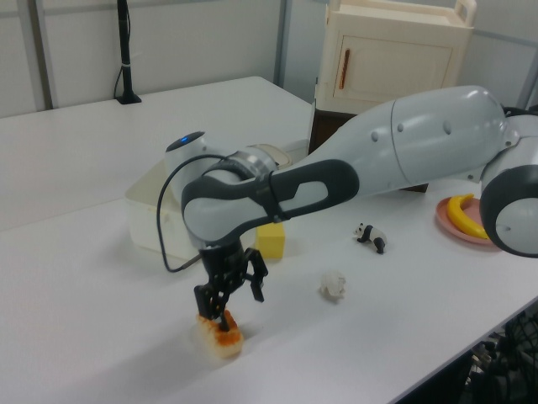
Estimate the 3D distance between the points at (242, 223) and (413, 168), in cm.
22.7
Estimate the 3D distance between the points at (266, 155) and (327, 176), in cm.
18.1
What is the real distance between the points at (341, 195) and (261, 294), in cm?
39.0
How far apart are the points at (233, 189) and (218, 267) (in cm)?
22.9
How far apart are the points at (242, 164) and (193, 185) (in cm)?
8.3
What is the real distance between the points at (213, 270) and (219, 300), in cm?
6.0
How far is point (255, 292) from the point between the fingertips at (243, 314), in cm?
4.7
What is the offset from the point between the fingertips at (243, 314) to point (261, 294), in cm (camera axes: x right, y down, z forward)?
3.4, -3.5, 1.2
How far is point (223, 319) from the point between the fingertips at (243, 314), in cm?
5.8
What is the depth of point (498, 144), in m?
0.57
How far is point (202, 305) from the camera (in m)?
0.87
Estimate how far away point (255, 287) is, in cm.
95.2
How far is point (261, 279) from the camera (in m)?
0.94
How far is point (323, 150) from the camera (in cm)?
62.7
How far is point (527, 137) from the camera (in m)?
0.58
